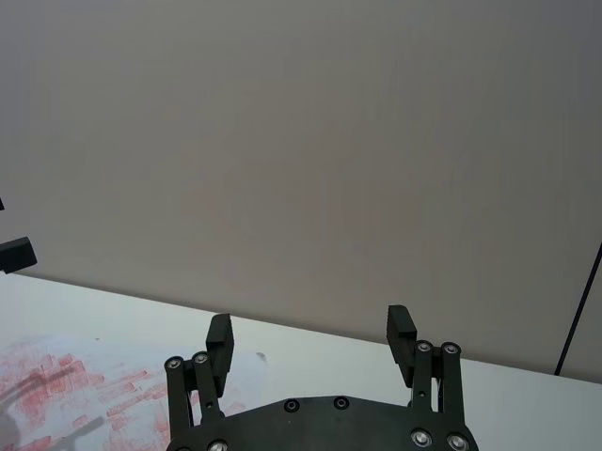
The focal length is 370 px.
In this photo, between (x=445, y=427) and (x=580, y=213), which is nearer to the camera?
(x=445, y=427)

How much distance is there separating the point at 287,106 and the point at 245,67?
0.171 feet

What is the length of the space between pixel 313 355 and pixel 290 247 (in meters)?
0.12

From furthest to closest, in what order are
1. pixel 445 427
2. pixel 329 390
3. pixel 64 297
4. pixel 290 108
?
pixel 64 297 > pixel 329 390 > pixel 290 108 > pixel 445 427

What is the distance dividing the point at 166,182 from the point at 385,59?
0.27 metres

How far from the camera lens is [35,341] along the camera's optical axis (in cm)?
41.9

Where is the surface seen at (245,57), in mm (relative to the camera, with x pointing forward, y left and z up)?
(339, 50, 155)

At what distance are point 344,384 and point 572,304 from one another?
0.778 ft

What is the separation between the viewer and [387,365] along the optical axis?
15.77 inches

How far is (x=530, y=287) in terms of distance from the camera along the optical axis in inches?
14.20

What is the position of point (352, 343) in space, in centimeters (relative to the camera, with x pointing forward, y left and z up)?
(42.7, -6.0, -13.6)

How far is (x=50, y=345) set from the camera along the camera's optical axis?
0.41 metres

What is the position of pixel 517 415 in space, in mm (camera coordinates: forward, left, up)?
(351, -208, -182)

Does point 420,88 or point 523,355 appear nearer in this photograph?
point 420,88

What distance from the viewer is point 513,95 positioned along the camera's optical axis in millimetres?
296

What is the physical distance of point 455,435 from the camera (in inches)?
3.62

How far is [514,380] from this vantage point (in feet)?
1.26

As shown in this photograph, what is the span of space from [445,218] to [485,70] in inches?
5.20

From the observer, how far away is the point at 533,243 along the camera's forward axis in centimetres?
34.2

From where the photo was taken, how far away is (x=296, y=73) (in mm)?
333

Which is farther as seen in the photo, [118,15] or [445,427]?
[118,15]

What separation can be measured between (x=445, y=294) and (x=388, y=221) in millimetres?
102

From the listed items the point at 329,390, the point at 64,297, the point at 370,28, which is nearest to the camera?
the point at 370,28
